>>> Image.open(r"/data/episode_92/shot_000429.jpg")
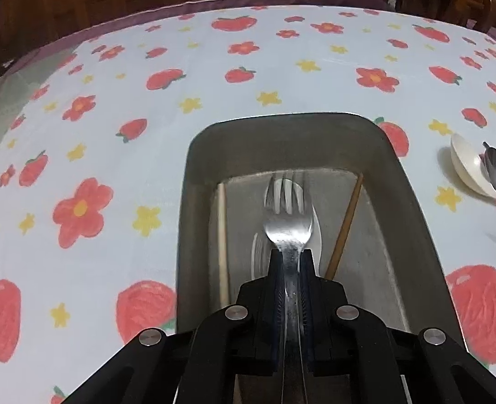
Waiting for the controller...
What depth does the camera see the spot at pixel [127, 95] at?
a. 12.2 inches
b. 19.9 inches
a.
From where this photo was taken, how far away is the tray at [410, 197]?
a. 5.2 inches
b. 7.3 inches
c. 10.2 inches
a.
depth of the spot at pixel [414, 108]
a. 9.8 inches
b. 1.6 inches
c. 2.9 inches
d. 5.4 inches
a.
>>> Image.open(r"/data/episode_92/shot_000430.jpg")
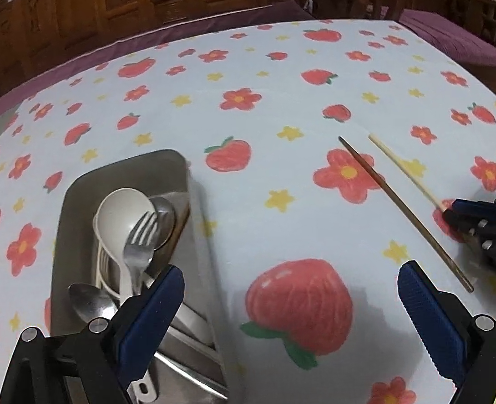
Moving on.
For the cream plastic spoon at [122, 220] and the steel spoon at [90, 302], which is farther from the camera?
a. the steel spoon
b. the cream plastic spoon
b.
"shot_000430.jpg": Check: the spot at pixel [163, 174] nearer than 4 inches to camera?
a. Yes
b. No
b.
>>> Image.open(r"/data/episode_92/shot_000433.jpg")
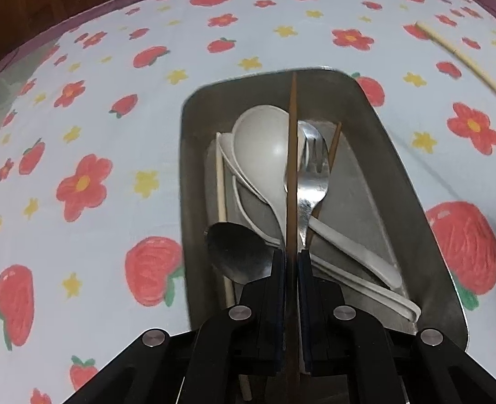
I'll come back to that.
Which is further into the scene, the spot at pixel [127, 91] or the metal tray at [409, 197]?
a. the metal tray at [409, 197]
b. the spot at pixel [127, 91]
b.
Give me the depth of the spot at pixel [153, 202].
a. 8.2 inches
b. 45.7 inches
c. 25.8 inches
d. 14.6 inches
a.
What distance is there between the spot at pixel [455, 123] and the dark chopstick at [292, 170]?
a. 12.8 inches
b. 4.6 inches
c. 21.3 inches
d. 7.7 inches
d.
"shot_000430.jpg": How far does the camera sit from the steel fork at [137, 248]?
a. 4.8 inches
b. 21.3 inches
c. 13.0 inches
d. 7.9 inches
d.
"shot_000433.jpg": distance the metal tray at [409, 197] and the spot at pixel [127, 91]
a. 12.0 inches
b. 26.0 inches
a.
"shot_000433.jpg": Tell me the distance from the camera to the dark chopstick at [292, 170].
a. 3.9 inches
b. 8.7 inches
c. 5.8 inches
c.
